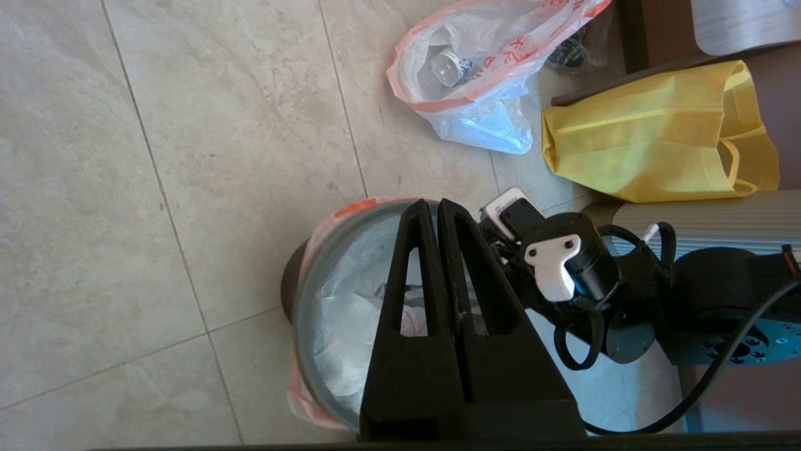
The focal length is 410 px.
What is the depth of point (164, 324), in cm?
57.8
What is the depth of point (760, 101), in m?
0.781
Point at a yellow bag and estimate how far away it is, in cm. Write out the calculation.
Pixel: (656, 138)
Opposite edges: (647, 77), (668, 201)
Apparent span = √((668 − 647)² + (201 − 77)²) = 126 px
True span ≈ 24.8 cm
Depth = focal length × true span / apparent span = 410 × 24.8 / 126 = 80.7 cm
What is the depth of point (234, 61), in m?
0.629
